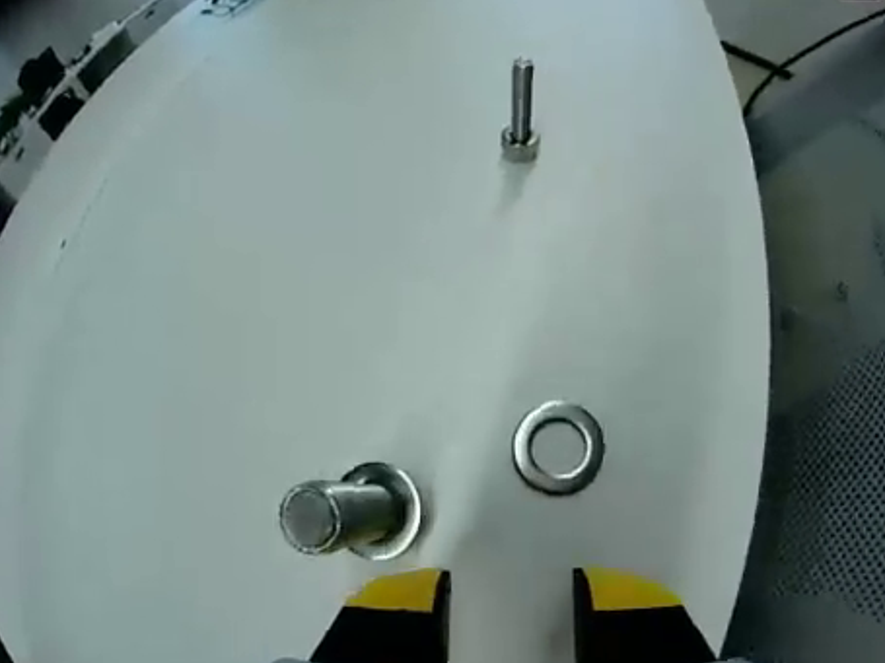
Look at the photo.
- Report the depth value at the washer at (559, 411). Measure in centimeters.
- 16.9 centimeters or so.
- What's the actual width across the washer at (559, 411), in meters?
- 0.036 meters
